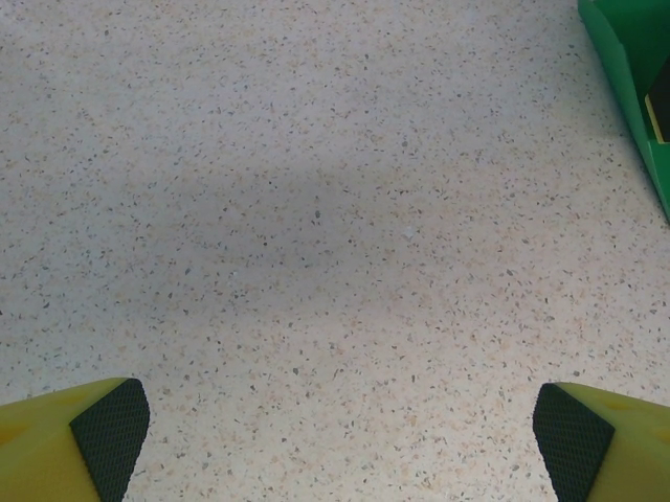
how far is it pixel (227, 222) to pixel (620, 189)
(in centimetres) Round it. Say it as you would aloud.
Twenty-eight centimetres.
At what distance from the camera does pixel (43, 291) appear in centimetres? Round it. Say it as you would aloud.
Twenty-six centimetres.
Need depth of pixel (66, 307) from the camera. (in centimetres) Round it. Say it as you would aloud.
Twenty-six centimetres.
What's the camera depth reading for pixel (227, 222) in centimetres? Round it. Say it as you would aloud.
Twenty-eight centimetres.
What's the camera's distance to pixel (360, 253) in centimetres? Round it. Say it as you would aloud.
Twenty-eight centimetres.
